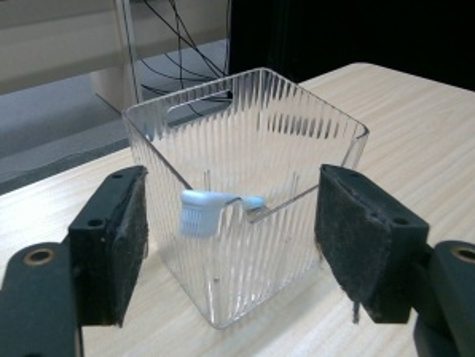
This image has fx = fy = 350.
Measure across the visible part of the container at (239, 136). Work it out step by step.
Actual size ≈ 13.9 cm
Edges: (227, 76), (288, 283)
Apparent size = √((288 − 227)² + (283 − 76)²) = 216 px
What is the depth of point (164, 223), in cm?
20.4
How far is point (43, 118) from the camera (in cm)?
193.2
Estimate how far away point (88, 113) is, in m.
1.964
